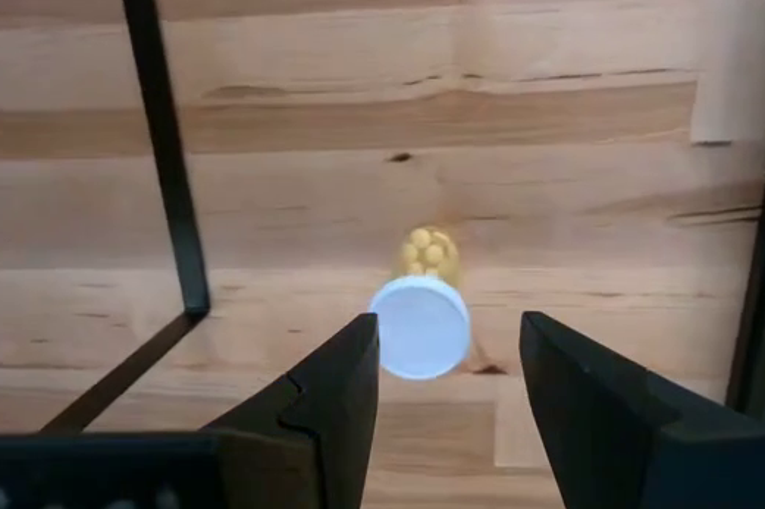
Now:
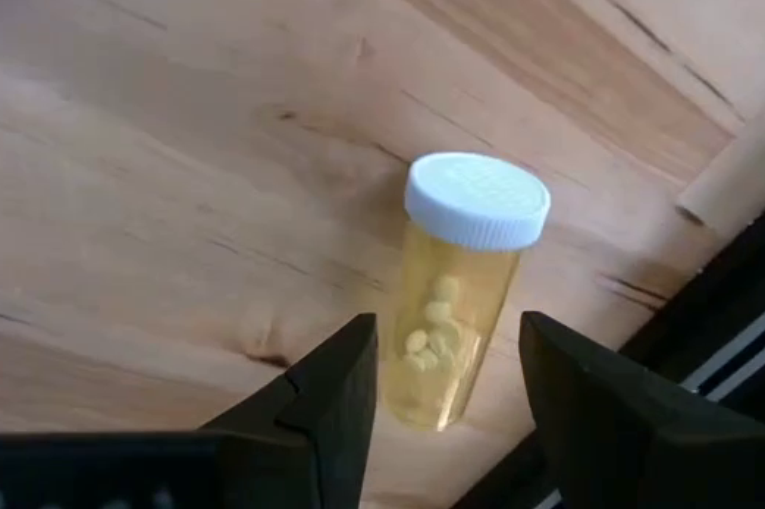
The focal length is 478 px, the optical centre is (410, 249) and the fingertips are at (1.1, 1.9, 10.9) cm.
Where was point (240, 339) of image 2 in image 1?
[464, 362]
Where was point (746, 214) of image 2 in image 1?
out of view
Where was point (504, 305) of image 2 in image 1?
[609, 273]
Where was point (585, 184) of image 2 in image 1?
[610, 169]
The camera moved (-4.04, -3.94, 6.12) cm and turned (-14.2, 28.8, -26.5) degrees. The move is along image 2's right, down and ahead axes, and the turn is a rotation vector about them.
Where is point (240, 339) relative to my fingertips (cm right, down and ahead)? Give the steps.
In image 1: (464, 362)
Lens distortion: small
With the camera's turn undone = (464, 362) rotated by (14.2, -28.8, 26.5) degrees = (190, 202)
Disparity in y = 202 − 339 = -137 px
Pixels from centre = 202 − 249 = -47 px
Depth = (focal length × move down − pixels from centre × move ahead) / disparity = (478 × (-3.94) − (-47) × 6.12) / (-137) = (-1883.32 − (-287.64)) / (-137) = -1595.68 / (-137) = 11.6 cm
Right of the camera = (x − centre x) × depth / focal length = (240 − 410) × 11.6 / 478 = -4.1 cm
Down from the camera = (y − centre y) × depth / focal length = (339 − 249) × 11.6 / 478 = 2.2 cm
From the fingertips = (right, down, depth) − fingertips = (-4.1, 2.2, 11.6) − (1.1, 1.9, 10.9) = (-5.2, 0.3, 0.7) cm
Between the fingers? no
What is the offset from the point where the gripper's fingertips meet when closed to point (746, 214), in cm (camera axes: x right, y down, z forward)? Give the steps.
In image 1: out of view, so can't triangulate
Depth by eye ≈ 12.8 cm
Right of the camera = (x − centre x) × depth / focal length = (746 − 410) × 12.8 / 478 = 9.0 cm
Down from the camera = (y − centre y) × depth / focal length = (214 − 249) × 12.8 / 478 = -0.9 cm
From the fingertips = (right, down, depth) − fingertips = (9.0, -0.9, 12.8) − (1.1, 1.9, 10.9) = (7.9, -2.8, 1.9) cm
Between the fingers? no
